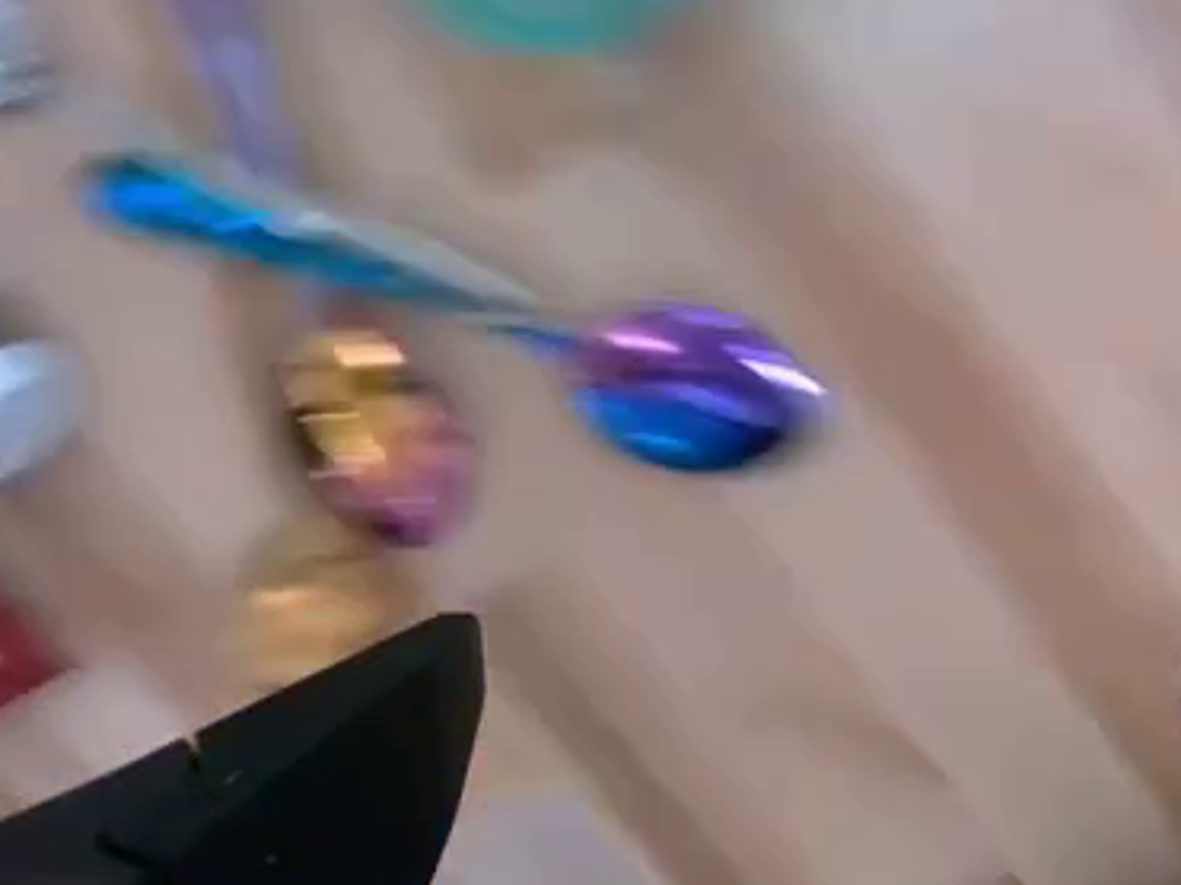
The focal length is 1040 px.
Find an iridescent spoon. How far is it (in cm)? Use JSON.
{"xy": [695, 393], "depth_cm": 27.5}
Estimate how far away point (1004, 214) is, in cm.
26.9
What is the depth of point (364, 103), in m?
0.272
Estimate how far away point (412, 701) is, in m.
0.089
